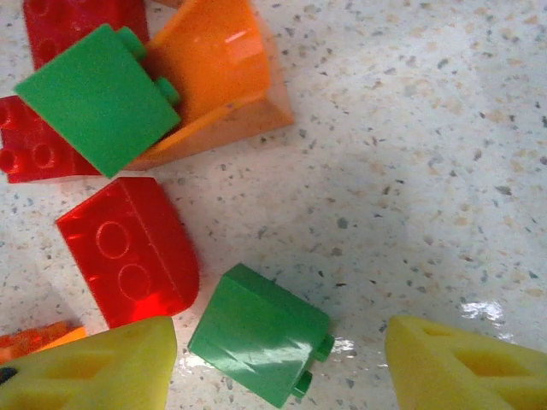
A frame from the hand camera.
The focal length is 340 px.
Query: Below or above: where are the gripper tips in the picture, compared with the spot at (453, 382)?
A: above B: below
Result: A
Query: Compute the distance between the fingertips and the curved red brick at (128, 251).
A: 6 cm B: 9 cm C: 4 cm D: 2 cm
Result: A
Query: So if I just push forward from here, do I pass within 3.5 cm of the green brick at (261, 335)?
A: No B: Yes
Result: B
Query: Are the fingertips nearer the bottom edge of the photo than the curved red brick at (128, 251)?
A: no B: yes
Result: B
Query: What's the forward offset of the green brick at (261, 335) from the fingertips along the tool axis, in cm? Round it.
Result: 1 cm.
